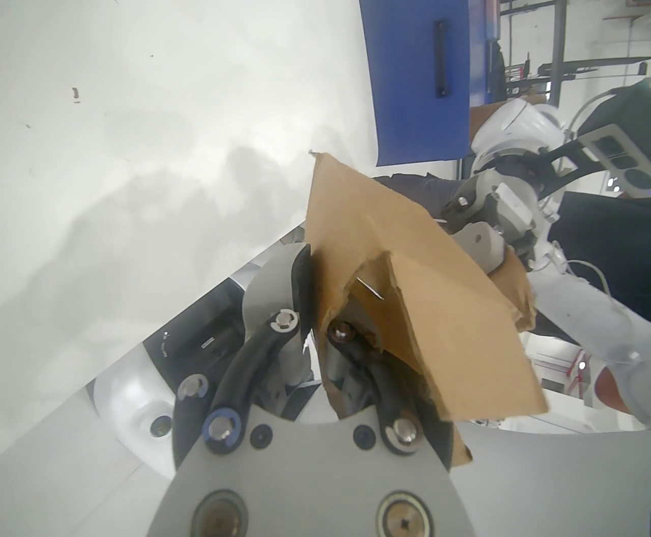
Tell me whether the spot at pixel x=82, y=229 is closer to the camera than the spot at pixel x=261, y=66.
yes
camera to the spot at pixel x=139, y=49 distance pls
about 19.9 centimeters
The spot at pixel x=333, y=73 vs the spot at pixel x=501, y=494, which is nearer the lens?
the spot at pixel x=501, y=494
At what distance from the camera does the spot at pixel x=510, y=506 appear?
about 23.0 centimeters
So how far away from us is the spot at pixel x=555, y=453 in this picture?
about 26.3 centimeters
